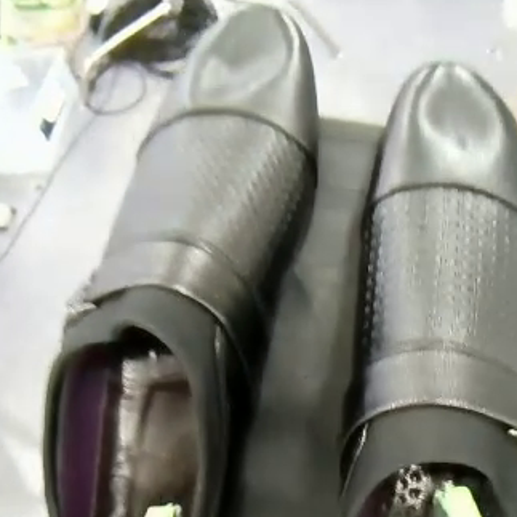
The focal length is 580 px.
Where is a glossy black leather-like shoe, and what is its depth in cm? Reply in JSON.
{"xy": [154, 378], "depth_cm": 25.3}
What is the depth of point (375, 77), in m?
1.489
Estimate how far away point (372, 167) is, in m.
0.265
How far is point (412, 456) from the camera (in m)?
0.162
